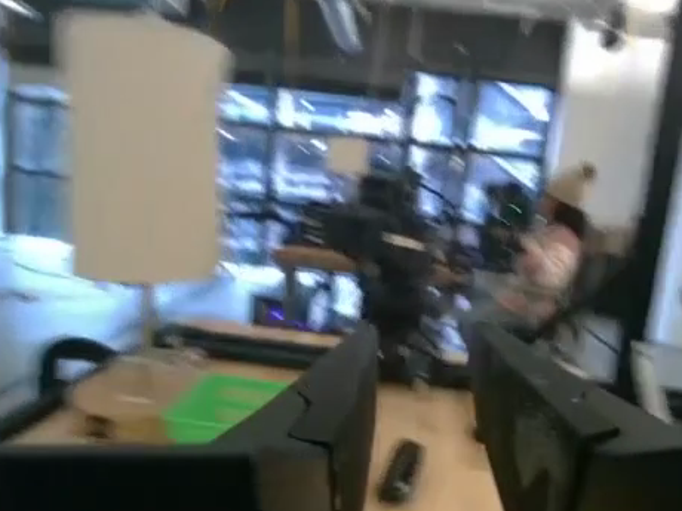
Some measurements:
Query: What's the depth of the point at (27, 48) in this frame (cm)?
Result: Roughly 427.3 centimeters from the viewpoint.
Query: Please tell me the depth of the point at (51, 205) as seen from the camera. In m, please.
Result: Depth: 4.461 meters.
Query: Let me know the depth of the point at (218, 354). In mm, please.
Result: About 761 millimeters from the camera.
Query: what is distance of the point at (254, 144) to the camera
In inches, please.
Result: It's roughly 145.3 inches from the lens.
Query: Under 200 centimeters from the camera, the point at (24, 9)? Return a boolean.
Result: False
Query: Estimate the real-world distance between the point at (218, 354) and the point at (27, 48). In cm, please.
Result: Somewhere around 468.0 centimeters.
